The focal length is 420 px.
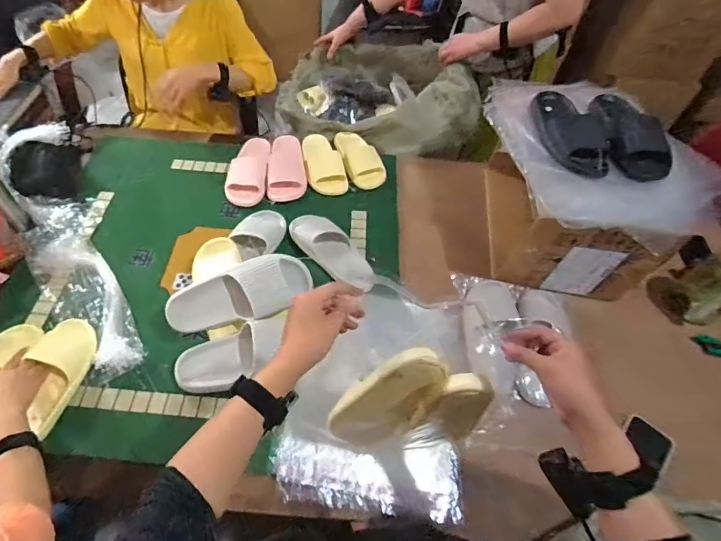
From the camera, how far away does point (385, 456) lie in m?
0.717

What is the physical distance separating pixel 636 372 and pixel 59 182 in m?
1.495

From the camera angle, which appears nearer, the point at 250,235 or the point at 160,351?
the point at 160,351

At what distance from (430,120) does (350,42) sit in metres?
0.403

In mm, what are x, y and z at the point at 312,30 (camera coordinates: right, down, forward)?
(-244, -1176, 2045)

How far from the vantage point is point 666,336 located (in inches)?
37.56

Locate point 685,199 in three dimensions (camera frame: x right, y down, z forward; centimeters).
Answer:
(75.8, -16.7, 105.1)

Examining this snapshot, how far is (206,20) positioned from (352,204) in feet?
1.995

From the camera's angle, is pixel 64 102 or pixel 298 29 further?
pixel 298 29

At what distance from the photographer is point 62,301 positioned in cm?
81.2

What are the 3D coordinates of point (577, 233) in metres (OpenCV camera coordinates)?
(0.399, -0.068, 0.816)

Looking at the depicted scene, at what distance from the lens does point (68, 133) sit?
0.997m

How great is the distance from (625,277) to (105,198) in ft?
3.868

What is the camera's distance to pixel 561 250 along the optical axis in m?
0.874

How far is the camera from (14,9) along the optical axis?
1345 millimetres

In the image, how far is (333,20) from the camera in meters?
2.136

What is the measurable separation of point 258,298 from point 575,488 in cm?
54.6

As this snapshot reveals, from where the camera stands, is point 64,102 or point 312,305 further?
point 64,102

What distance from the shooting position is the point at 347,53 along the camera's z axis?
134.4 cm

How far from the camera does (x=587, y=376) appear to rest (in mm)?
503

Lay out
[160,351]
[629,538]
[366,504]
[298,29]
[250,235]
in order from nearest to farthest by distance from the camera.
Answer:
[629,538], [366,504], [160,351], [250,235], [298,29]

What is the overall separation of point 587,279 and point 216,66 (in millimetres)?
1025

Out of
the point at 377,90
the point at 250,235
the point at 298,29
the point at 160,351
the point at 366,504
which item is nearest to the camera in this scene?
the point at 366,504
